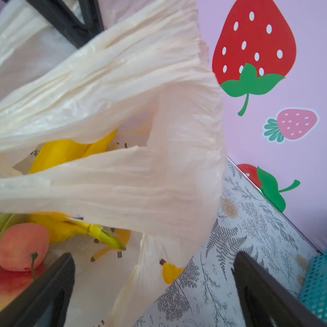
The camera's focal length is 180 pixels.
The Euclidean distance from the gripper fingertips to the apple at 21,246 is 0.141 m.
